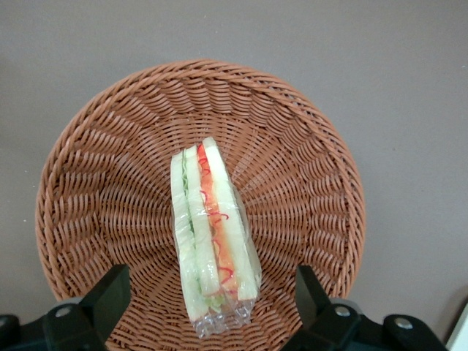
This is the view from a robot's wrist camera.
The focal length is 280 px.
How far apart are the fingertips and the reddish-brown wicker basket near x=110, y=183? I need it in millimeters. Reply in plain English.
The separation between the fingertips and the reddish-brown wicker basket near x=110, y=183 measures 179 millimeters.

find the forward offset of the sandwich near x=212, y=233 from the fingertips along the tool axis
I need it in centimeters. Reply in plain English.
The forward offset of the sandwich near x=212, y=233 from the gripper's fingertips along the tool axis is 4.0 centimeters.

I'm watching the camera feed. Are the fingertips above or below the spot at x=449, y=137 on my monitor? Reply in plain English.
The fingertips appear below the spot at x=449, y=137 in the image.

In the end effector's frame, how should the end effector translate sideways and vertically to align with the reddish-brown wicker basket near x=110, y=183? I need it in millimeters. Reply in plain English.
The in-plane displacement from the gripper axis to the reddish-brown wicker basket near x=110, y=183 amounts to 116 millimeters to the left and 27 millimeters up.

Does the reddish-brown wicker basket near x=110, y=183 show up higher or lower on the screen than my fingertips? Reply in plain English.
The reddish-brown wicker basket near x=110, y=183 is higher in the picture.

